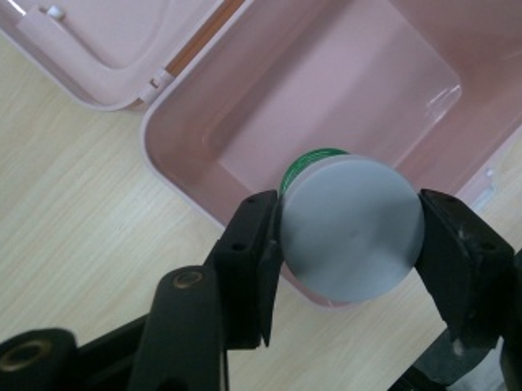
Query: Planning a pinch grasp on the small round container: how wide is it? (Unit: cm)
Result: 3.8
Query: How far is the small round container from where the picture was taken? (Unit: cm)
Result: 9.3
